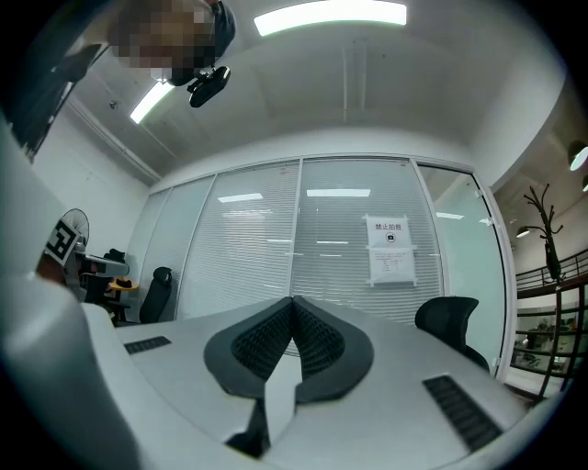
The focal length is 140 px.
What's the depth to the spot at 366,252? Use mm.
around 838 millimetres
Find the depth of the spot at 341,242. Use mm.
around 901 millimetres
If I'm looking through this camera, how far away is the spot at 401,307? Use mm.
around 661 millimetres
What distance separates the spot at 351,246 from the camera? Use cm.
around 87.6 centimetres
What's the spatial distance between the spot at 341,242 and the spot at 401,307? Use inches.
around 22.5 inches
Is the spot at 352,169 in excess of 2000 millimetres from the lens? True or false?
false
